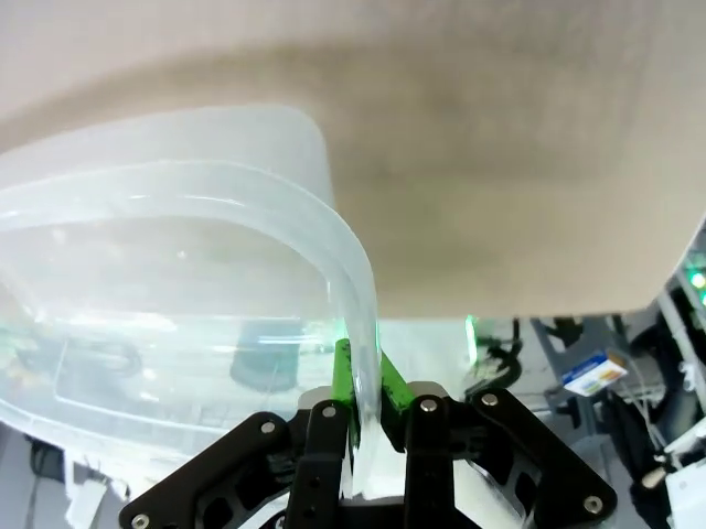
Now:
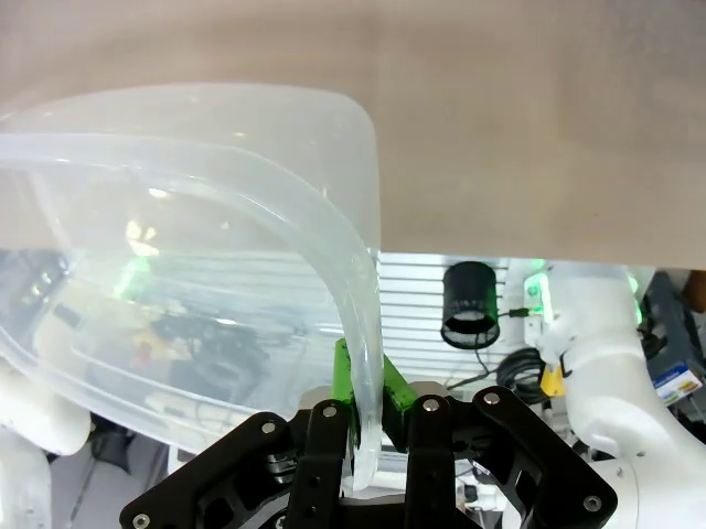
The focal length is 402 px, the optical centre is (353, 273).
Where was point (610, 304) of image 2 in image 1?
[419, 350]
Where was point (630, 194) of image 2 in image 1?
[359, 239]
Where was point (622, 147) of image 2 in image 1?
[316, 176]
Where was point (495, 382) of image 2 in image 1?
hidden
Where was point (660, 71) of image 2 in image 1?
[350, 40]
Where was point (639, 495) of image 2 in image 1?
out of view
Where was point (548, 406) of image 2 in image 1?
hidden
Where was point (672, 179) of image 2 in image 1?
[430, 209]
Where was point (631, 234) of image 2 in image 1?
[385, 287]
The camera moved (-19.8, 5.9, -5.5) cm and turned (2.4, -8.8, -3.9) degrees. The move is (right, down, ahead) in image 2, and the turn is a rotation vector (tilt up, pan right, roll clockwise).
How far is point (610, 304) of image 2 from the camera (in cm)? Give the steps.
Same point in image 1: (419, 350)
Lens distortion: too large to triangulate
Depth ≈ 42.2 cm
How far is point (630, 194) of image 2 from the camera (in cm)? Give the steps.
Same point in image 1: (359, 239)
Lens distortion: too large to triangulate
Depth ≈ 28.3 cm
